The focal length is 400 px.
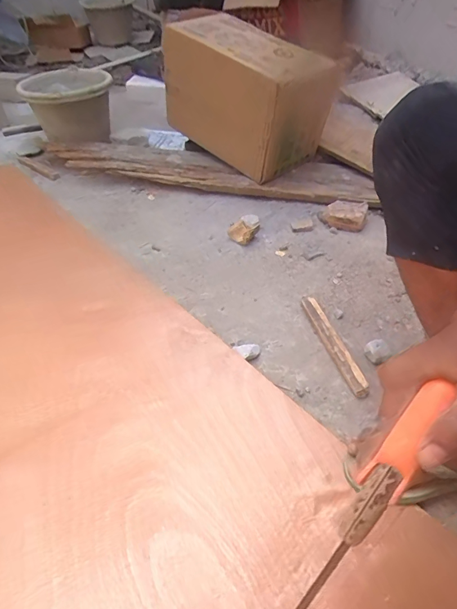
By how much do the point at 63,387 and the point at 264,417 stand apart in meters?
0.315

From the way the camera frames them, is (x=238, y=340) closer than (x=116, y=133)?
Yes

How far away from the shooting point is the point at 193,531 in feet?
1.514

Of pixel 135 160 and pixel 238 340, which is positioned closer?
pixel 238 340

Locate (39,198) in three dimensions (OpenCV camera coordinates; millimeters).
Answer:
(-558, -311, 1189)

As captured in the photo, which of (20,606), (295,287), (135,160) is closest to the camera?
(20,606)

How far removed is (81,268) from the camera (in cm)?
90.9

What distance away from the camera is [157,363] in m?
0.702

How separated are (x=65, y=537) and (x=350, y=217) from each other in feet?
2.943

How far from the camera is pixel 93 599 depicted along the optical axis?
395 mm

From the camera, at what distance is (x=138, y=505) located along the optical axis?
48.0cm

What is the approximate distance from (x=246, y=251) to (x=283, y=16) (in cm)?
113.2

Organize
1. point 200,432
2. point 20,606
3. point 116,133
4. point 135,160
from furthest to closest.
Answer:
point 116,133, point 135,160, point 200,432, point 20,606

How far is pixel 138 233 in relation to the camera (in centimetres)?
108.1

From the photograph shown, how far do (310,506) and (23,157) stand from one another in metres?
1.407

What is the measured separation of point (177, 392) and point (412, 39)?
1605 mm

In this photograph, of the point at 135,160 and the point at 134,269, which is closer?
the point at 134,269

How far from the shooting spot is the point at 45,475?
49.8 centimetres

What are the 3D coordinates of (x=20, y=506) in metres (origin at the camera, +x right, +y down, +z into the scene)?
(-0.238, 0.231, 0.462)

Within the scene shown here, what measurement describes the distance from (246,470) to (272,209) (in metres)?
0.789

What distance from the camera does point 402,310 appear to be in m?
0.828

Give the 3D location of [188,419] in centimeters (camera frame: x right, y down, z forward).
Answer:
(-6.0, 17.3, 60.6)

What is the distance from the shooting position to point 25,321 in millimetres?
744
